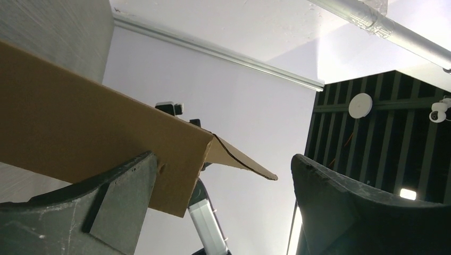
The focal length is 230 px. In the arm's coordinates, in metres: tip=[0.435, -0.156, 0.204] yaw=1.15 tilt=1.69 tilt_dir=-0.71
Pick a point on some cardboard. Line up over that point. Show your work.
Cardboard: pixel (75, 127)
Going straight down, the gripper lands at: (181, 151)
Gap right in the picture ≈ -0.004 m
Gap up in the picture ≈ -0.008 m (measured in the arm's xy plane; from this camera angle, the point appears above the landing spot)
Picture right, in the arm's axes = (cos(yaw), sin(yaw)) = (cos(1.15), sin(1.15)) = (0.408, 0.913)
Picture up, in the arm's axes = (-sin(yaw), cos(yaw)) = (-0.913, 0.408)
Move = gap right × picture right + gap up × picture up = -0.004 × (0.408, 0.913) + (-0.008) × (-0.913, 0.408) = (0.006, -0.007) m
Target = tip + move = (0.435, -0.156) + (0.006, -0.007) = (0.441, -0.163) m
Distance to move = √(0.006² + (-0.007)²) = 0.009 m
Lined up already (within 0.02 m)? 0.009 < 0.02, so yes
